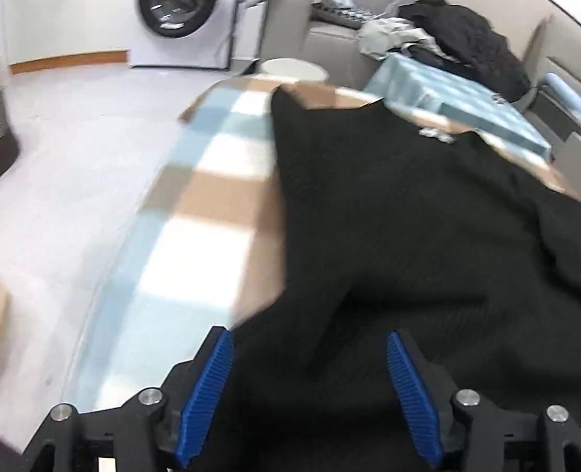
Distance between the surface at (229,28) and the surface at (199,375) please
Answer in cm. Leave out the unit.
196.3

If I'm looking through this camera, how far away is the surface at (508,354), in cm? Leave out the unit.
17.9

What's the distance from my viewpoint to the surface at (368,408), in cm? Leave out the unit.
14.5

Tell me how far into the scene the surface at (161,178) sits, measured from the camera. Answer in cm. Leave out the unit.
27.0

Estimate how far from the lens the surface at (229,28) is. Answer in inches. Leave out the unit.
61.7

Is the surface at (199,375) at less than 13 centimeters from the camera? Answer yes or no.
yes

